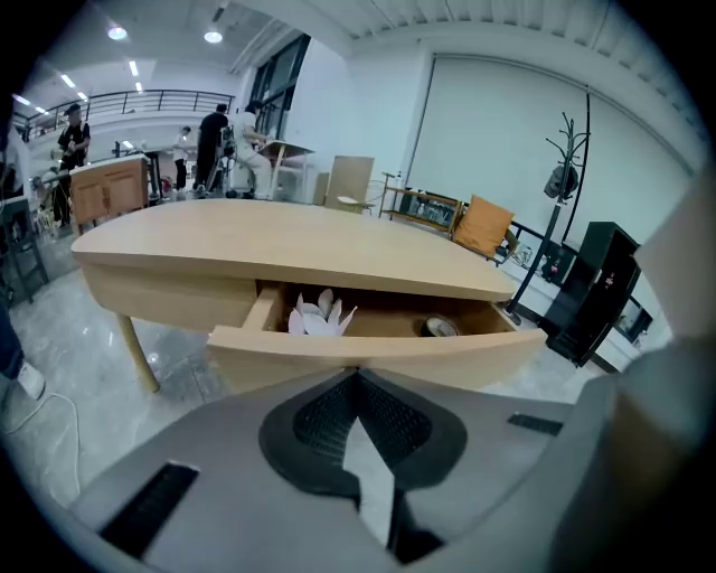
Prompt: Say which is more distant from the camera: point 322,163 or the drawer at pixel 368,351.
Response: Point 322,163

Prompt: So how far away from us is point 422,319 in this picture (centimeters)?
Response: Around 28 centimeters

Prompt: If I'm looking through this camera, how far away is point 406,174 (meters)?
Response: Around 1.63 meters

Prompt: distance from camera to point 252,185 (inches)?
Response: Around 77 inches

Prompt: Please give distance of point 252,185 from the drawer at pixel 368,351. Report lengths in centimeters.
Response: Around 277 centimeters

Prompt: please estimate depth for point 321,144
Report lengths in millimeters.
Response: Around 1981 millimeters

